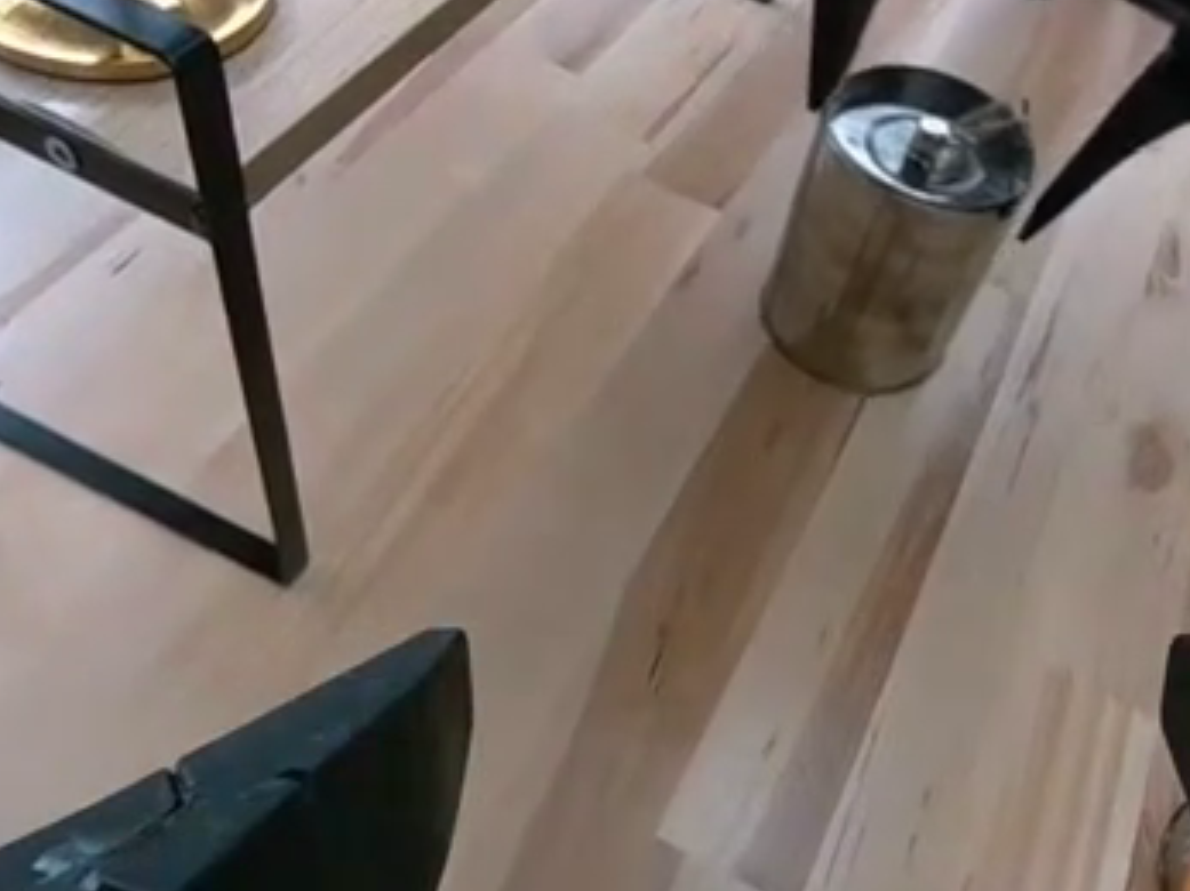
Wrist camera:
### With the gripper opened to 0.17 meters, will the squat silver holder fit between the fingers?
Yes

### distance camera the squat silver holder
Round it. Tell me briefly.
About 0.37 meters.

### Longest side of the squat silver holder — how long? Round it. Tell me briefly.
About 0.12 meters.

